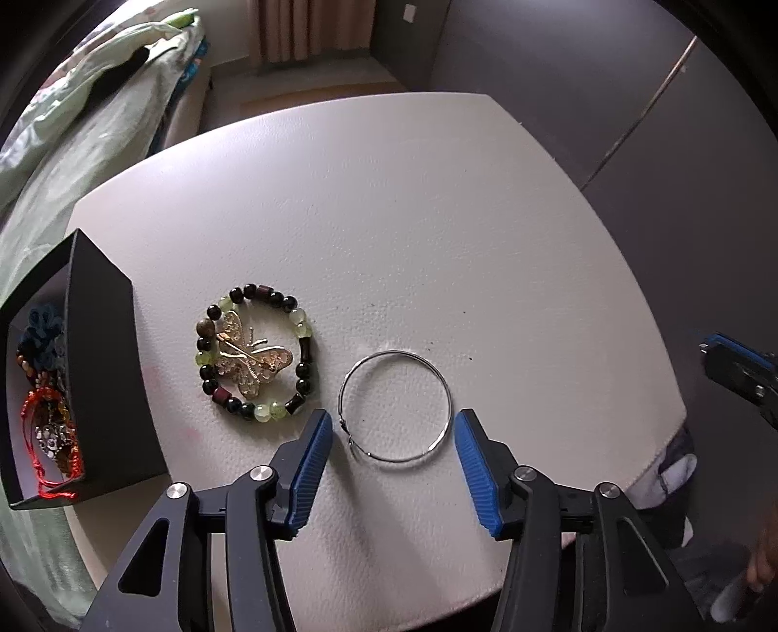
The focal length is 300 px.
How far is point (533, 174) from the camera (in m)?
0.192
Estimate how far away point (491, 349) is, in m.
0.144
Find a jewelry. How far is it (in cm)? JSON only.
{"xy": [425, 363], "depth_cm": 13.7}
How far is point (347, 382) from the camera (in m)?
0.131
